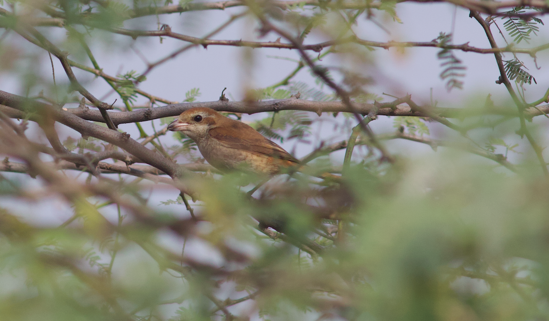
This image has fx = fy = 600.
Between the bird @ (235, 143) and the spot at pixel (413, 224), the distance is 13.6 in.
Between the spot at pixel (524, 233) and the spot at pixel (478, 244), the distance is 0.7 in.
The bird lies at roughly 22.4 in from the camera.
The estimated depth of the spot at pixel (214, 144) from the camera is 22.8 in.
Seen from the camera, the spot at pixel (478, 244) lies at a depth of 9.4 in.
